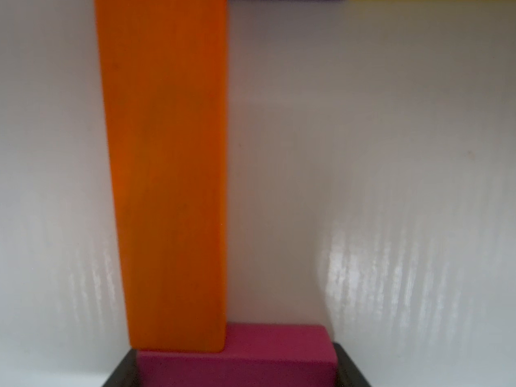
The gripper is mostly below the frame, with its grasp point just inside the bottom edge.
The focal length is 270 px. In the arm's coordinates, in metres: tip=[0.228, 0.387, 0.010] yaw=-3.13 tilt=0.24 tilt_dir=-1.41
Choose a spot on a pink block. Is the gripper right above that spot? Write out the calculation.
Pink block: at (262, 385)
Spot straight below the gripper: (233, 365)
Offset right in the image ≈ 0.010 m
Offset up in the image ≈ 0.005 m, after correcting for the viewing angle (in raw pixels, the point is below the landing spot)
Image right, in the arm's axes = (cos(yaw), sin(yaw)) = (cos(-3.13), sin(-3.13)) = (-1.000, -0.012)
Image up, in the arm's axes = (-sin(yaw), cos(yaw)) = (0.012, -1.000)
Move = offset right * image right + offset up * image up = 0.010 * (-1.000, -0.012) + 0.005 * (0.012, -1.000) = (-0.010, -0.005) m
Goal = tip + move = (0.228, 0.387) + (-0.010, -0.005) = (0.218, 0.382) m
Length of the move = sqrt((-0.010)^2 + (-0.005)^2) = 0.011 m
Lined up (within 0.02 m)? 0.011 < 0.02, so yes
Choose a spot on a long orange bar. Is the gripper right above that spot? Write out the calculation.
Long orange bar: at (159, 16)
Spot straight below the gripper: (233, 365)
Offset right in the image ≈ -0.016 m
Offset up in the image ≈ 0.096 m
Image right, in the arm's axes = (cos(yaw), sin(yaw)) = (cos(-3.13), sin(-3.13)) = (-1.000, -0.012)
Image up, in the arm's axes = (-sin(yaw), cos(yaw)) = (0.012, -1.000)
Move = offset right * image right + offset up * image up = -0.016 * (-1.000, -0.012) + 0.096 * (0.012, -1.000) = (0.017, -0.096) m
Goal = tip + move = (0.228, 0.387) + (0.017, -0.096) = (0.245, 0.291) m
Length of the move = sqrt(0.017^2 + (-0.096)^2) = 0.097 m
Lined up (within 0.02 m)? 0.097 >= 0.02, so no
